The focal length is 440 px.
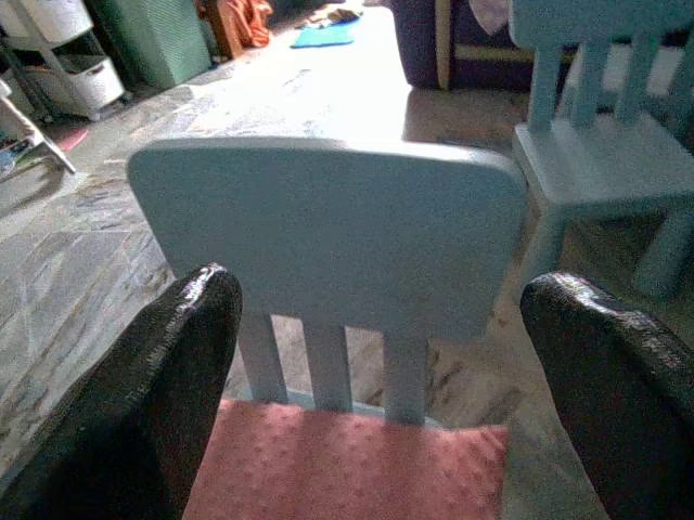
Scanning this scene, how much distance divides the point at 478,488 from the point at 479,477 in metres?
0.010

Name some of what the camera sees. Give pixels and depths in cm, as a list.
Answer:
- pillow [348, 470]: 44.8 cm

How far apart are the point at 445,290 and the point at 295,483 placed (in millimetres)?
248

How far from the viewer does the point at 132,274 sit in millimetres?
1296

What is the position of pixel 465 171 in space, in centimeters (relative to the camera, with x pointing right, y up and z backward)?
(8.8, 6.9, -32.2)

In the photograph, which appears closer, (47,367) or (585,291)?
(585,291)

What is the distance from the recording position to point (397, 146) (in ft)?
1.128

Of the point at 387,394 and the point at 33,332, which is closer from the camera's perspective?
the point at 387,394

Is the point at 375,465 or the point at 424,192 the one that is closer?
the point at 424,192

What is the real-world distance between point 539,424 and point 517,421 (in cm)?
4.0

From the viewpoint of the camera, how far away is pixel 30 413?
102.7 cm

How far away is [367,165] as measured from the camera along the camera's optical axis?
34.5cm

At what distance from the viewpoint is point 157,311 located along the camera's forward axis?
0.076 meters

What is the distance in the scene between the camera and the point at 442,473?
1.439ft

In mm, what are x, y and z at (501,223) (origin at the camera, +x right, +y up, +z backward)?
(119, 31, -336)

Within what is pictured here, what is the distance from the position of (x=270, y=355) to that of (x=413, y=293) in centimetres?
23.2

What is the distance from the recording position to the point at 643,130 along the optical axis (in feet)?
3.039

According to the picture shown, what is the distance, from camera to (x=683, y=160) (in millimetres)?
852
